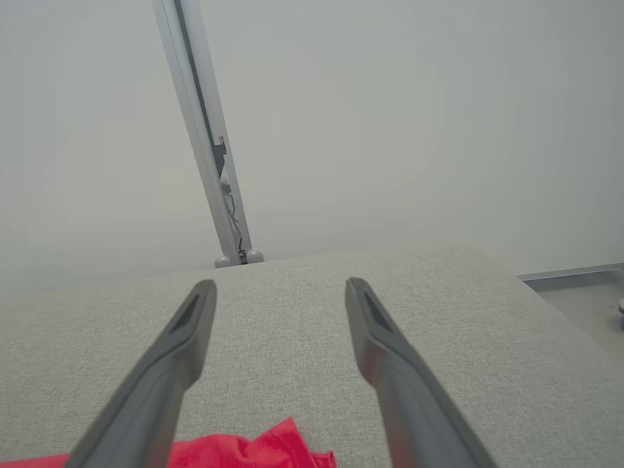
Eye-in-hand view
the point at <154, 165> camera depth = 63.9 cm
camera-to-point at <18, 368> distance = 28.0 cm
the point at <580, 136> camera range = 67.7 cm
distance the point at <580, 136> to the point at <116, 143> = 91.1 cm
